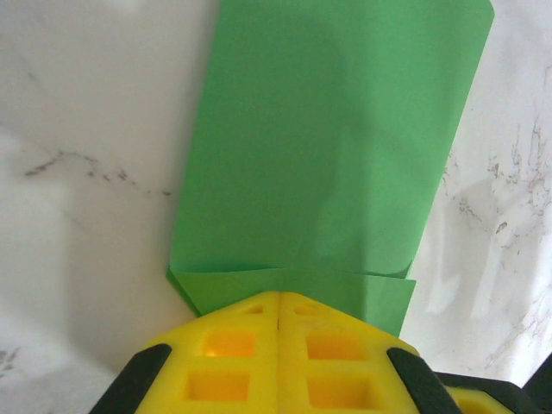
**Question:** How far ahead of your fingertips is the green sheet near <332, 103>, counting only the way the gripper faces? Measure in inches. Number only.
**Answer:** 0.8

**Question:** Which direction and how far sideways to align the fingertips with the green sheet near <332, 103>? Measure in inches. Number only. Count right as positive.
**Answer:** 0.5

**Question:** gripper cam: up or down to line up with the green sheet near <332, 103>?
**Answer:** up

